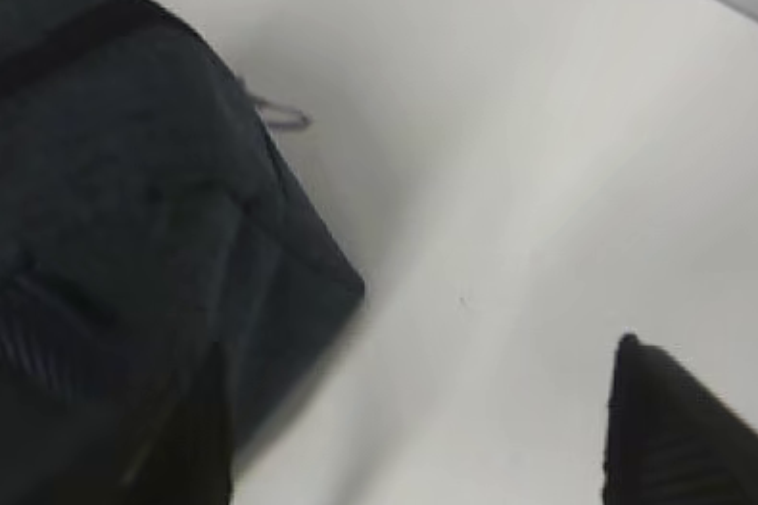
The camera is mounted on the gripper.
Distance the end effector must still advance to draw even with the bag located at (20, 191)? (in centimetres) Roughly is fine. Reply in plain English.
Along where the gripper points, the separation between its tips and the bag located at (20, 191) is 10cm.
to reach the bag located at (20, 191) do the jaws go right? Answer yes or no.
No
